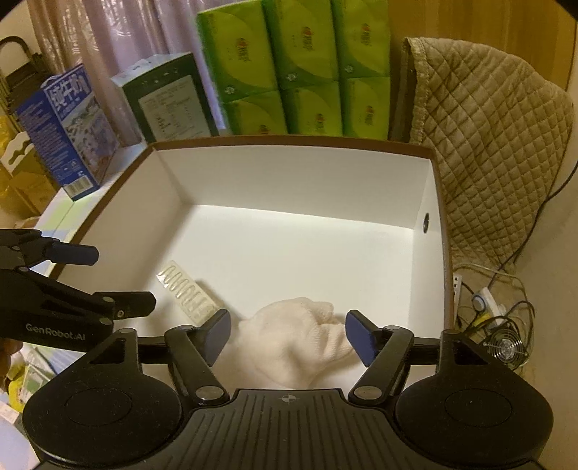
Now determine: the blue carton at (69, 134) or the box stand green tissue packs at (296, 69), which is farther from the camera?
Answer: blue carton
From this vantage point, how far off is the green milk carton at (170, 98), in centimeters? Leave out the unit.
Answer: 35.3
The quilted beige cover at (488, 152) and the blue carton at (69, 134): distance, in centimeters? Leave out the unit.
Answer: 84.6
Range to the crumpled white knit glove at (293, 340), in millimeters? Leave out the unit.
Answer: 212
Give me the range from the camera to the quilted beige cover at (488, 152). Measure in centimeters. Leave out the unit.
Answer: 40.0
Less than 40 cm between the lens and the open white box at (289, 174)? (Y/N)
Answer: Y.
